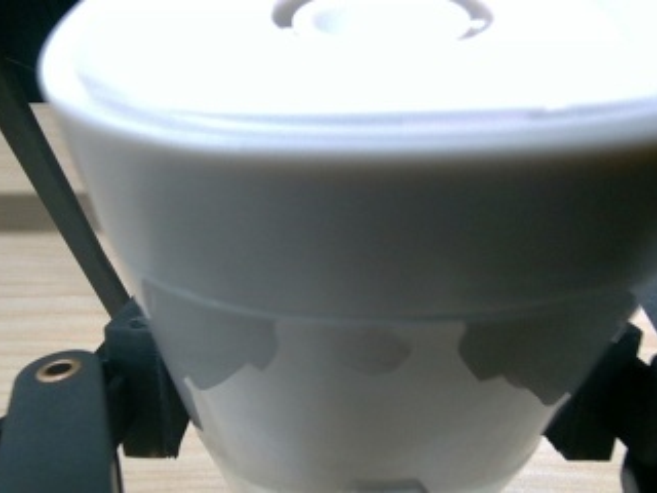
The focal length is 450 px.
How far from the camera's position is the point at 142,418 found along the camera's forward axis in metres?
0.08

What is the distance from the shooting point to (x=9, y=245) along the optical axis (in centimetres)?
24.3

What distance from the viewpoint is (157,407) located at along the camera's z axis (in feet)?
0.25

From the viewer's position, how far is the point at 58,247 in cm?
24.2

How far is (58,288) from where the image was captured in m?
0.22

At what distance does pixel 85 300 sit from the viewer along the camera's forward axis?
0.22 m

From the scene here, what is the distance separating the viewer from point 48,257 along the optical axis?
0.776ft

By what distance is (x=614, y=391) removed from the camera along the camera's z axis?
0.08 metres

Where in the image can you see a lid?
[389,237]
